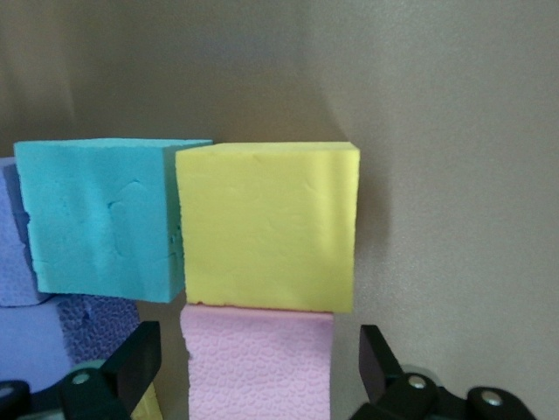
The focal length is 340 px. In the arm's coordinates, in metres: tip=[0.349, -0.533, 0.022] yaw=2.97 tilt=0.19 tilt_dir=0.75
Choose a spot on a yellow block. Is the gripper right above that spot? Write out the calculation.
Yellow block: pixel (266, 228)
Where the gripper would land: (261, 342)
Gap right in the image ≈ 0.010 m
Gap up in the image ≈ 0.066 m
Image right, in the arm's axes = (cos(yaw), sin(yaw)) = (cos(2.97), sin(2.97)) = (-0.985, 0.171)
Image up, in the arm's axes = (-sin(yaw), cos(yaw)) = (-0.171, -0.985)
Move = gap right * image right + gap up * image up = 0.010 * (-0.985, 0.171) + 0.066 * (-0.171, -0.985) = (-0.021, -0.063) m
New position = tip + move = (0.349, -0.533) + (-0.021, -0.063) = (0.328, -0.596) m
Length of the move = sqrt((-0.021)^2 + (-0.063)^2) = 0.066 m
Lined up (within 0.02 m)? 0.066 >= 0.02, so no
